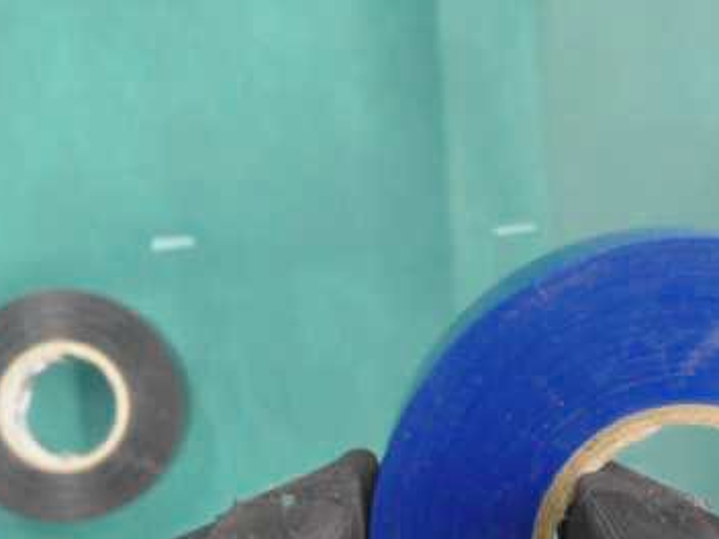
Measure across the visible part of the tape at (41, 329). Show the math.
Real span ≈ 6.8 cm
Edge pixels: (12, 302), (114, 507)
Span in the image = sqrt((114 - 12)^2 + (507 - 302)^2) = 229 px
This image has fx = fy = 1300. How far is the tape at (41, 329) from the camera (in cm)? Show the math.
Depth = focal length * real span / span in the image = 1300 * 6.8 / 229 = 38.6 cm
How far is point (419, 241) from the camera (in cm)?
40.6
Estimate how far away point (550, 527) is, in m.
0.147
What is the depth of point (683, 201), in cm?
41.7
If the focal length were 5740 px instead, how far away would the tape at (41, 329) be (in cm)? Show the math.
Depth = focal length * real span / span in the image = 5740 * 6.8 / 229 = 170.4 cm
